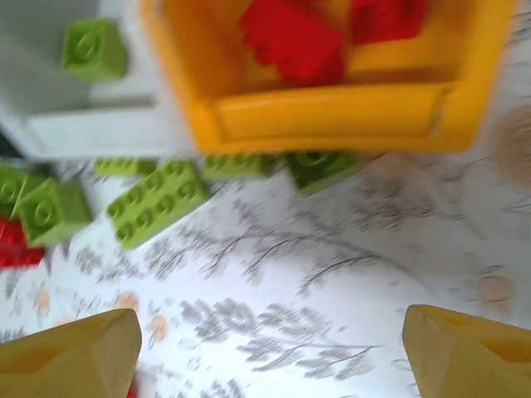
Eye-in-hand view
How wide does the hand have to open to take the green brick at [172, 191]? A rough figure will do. About 0.03 m across.
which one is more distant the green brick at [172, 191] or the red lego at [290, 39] Farther: the green brick
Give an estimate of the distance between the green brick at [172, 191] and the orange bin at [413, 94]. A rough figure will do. The distance is about 0.13 m.
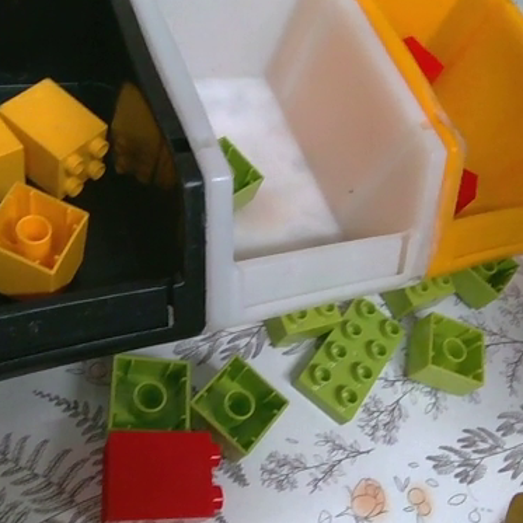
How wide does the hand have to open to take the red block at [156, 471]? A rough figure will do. About 0.04 m across.
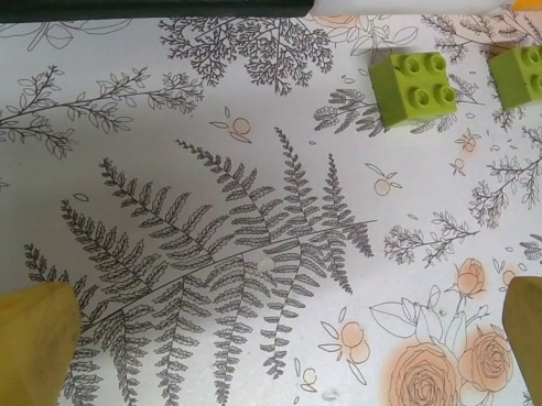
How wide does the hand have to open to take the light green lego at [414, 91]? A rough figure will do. About 0.04 m across.
